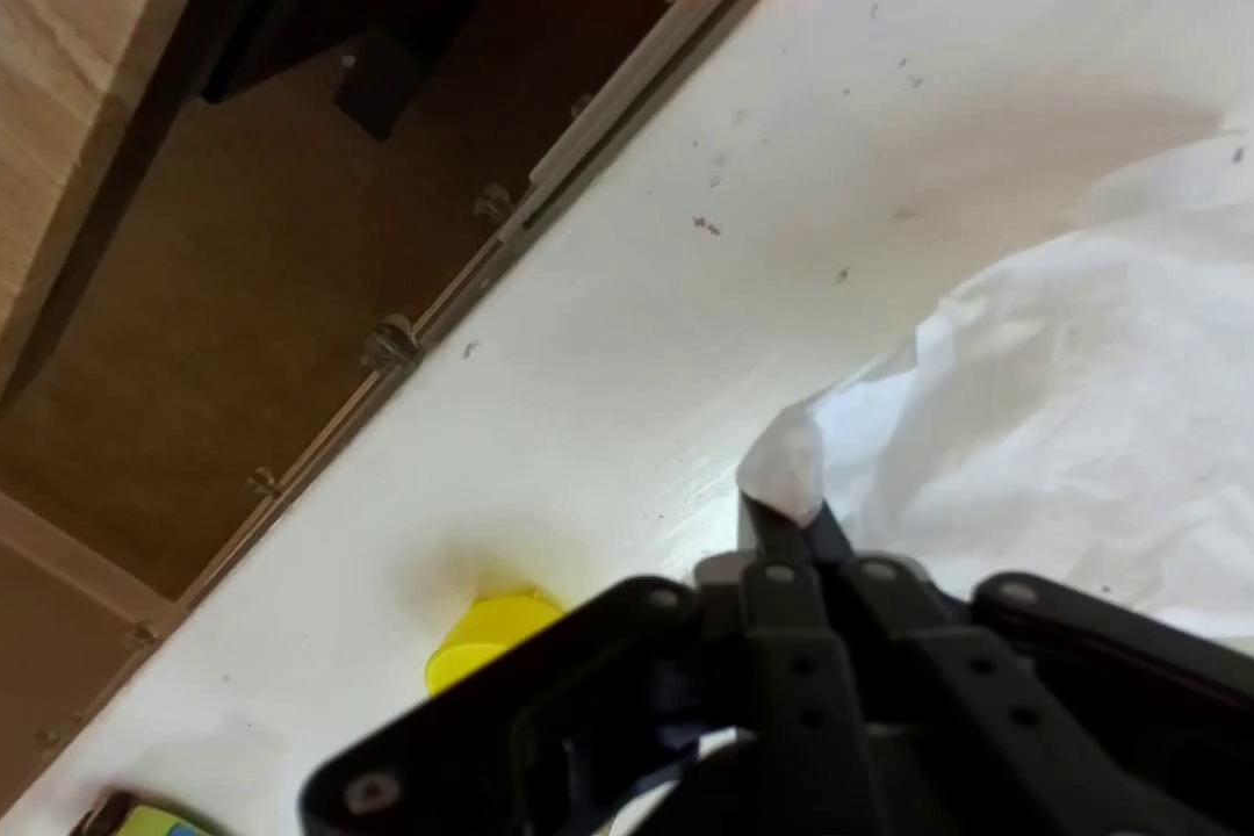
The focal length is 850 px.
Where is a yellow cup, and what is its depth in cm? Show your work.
Position in the image: (505, 619)
Edge pixels: (426, 666), (539, 595)
Size in pixels = √((539 − 426)² + (666 − 595)²) = 133 px
Physical size ≈ 4.8 cm
Distance from the camera = focal length × physical size / size in pixels = 850 × 4.8 / 133 = 30.7 cm
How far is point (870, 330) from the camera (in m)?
0.237
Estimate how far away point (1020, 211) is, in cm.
21.0
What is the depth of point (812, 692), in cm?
9.3
